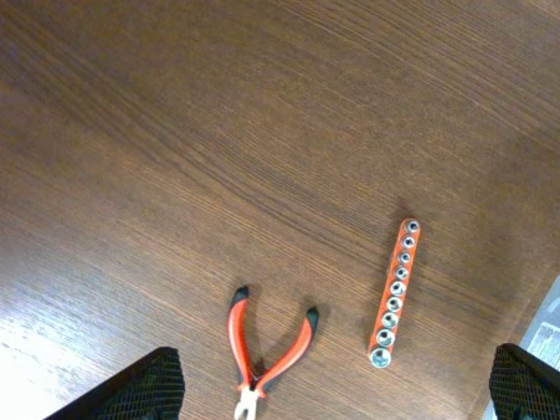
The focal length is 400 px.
### Judging by the photo, are the gripper fingertips left of the pliers seen at <255, 384> or right of it?
a: left
b: right
b

### Would a 30 cm advance of the gripper push its fingertips past the spot where they're even with the pliers seen at <255, 384>?
a: Yes
b: No
a

